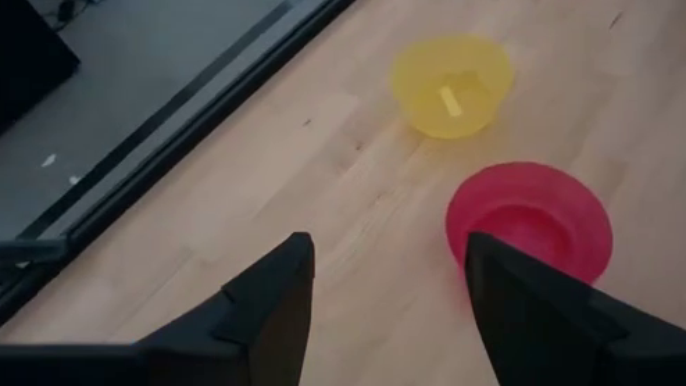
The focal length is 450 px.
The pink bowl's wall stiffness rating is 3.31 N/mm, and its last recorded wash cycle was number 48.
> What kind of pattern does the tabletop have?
The tabletop has a light wood grain pattern with a few small dark marks.
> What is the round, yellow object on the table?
The round, yellow object is a bowl.
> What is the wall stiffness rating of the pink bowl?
3.31 N/mm
> Which lies at the greater depth: the yellow bowl at pixel (453, 86) or the red-pink bowl at pixel (529, 217)?
The yellow bowl is the more distant one.
> Judge whether point (189, 292) lies more than 20 cm away from the camera.
Yes
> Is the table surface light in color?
Yes, the table surface is a light wood color.
